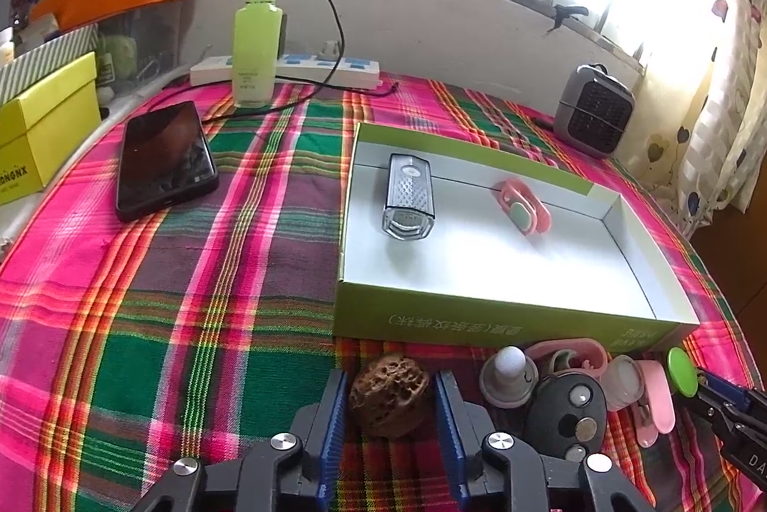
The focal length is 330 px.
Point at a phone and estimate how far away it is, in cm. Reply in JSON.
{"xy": [168, 167], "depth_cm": 17.9}
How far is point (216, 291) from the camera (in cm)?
14.2
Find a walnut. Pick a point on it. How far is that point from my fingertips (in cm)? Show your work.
Where the fingertips would meet: pixel (389, 380), depth: about 13.1 cm
Walnut: pixel (388, 397), depth: about 10.8 cm
Forward = object depth - fingertip depth = 10.8 - 13.1 = -2.3 cm
Right of the fingertips: about 0.0 cm
Down from the fingertips: about 0.0 cm
Total distance = sqrt(forward^2 + right^2 + down^2) = sqrt((-2.3)^2 + 0.0^2 + 0.0^2) = 2.3 cm
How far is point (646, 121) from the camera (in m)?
0.506
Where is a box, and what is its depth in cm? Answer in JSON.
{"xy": [475, 284], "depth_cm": 17.6}
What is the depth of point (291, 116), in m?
0.270
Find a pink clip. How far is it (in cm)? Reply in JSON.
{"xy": [516, 199], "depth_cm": 21.6}
